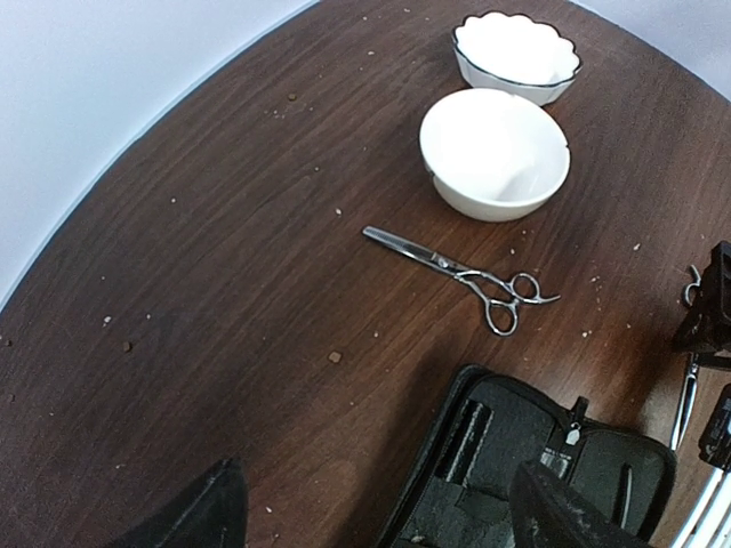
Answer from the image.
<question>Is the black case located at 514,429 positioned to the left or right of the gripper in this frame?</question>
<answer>right</answer>
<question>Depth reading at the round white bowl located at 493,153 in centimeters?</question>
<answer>31.7cm</answer>
